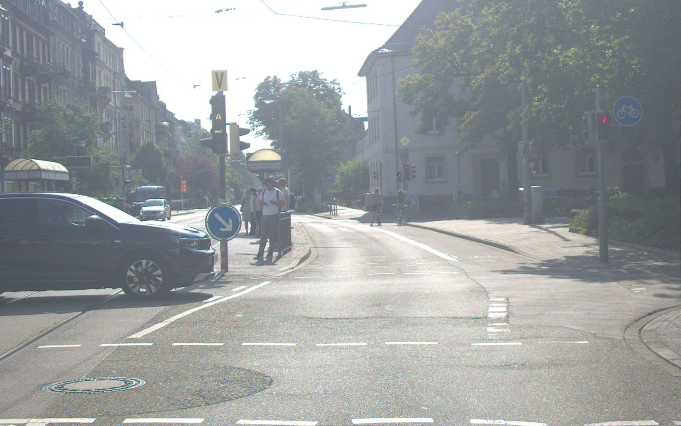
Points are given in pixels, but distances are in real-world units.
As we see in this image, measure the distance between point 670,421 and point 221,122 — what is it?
50.4 feet

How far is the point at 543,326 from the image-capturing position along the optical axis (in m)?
13.4

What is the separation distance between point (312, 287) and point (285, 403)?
10649mm

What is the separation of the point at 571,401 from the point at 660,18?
20256mm

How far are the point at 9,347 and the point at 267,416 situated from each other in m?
4.89

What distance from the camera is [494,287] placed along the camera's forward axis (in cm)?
1855

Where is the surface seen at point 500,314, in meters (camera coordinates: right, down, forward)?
(1.95, 1.26, 14.62)

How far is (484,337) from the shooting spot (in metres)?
12.3

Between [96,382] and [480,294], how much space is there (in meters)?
8.68

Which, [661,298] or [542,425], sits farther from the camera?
[661,298]

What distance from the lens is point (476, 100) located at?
6957cm

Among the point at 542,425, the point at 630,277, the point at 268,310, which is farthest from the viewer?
the point at 630,277

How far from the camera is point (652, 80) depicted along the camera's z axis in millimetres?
29928

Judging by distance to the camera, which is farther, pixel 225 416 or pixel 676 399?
pixel 676 399

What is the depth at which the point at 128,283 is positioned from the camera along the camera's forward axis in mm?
17189

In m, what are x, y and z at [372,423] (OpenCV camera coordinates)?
(0.22, 1.37, 7.84)

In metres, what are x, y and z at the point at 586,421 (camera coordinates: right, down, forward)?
(1.62, 1.38, 7.95)

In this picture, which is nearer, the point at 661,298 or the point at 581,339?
the point at 581,339

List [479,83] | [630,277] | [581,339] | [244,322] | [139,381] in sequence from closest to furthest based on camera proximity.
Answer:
[139,381], [581,339], [244,322], [630,277], [479,83]

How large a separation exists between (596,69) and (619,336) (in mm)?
18273

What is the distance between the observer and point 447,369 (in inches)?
403

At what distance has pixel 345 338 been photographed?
12512 millimetres

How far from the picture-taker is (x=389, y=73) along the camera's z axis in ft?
256
